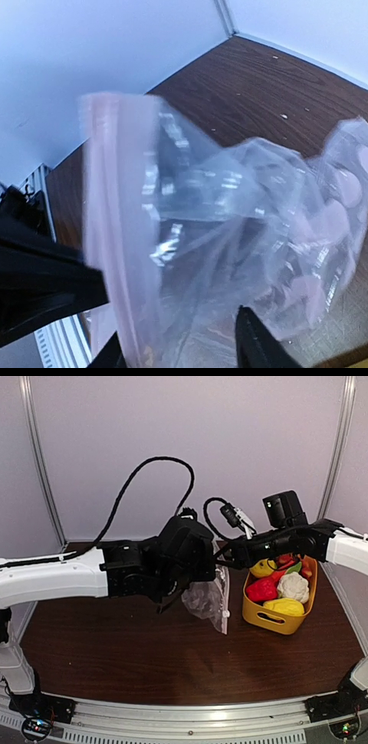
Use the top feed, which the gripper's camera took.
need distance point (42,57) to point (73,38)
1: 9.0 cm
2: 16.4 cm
1: 9.0 cm
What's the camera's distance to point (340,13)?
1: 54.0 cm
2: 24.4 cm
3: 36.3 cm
3: 36.3 cm
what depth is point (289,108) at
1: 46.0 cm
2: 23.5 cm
1: 46.0 cm
